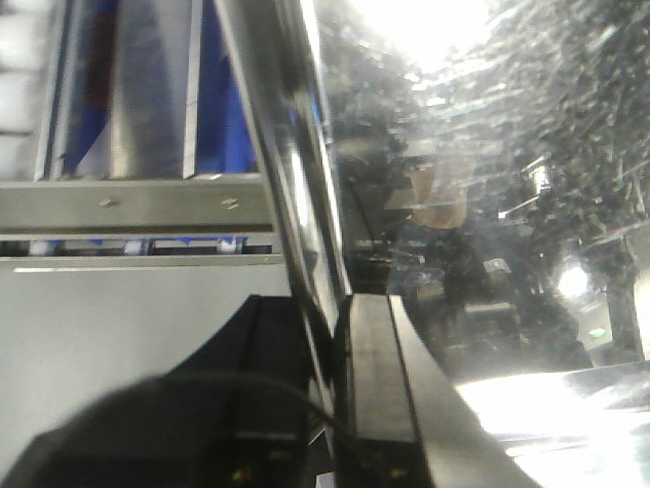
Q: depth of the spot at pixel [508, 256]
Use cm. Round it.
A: 22 centimeters
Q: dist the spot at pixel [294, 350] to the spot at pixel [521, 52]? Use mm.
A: 132 millimeters
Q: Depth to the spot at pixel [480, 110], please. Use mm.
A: 177 millimeters
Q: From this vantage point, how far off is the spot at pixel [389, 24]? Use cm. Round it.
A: 15 centimeters
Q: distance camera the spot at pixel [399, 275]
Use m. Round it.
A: 0.23 meters
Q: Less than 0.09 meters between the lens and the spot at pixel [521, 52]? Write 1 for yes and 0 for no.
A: 0
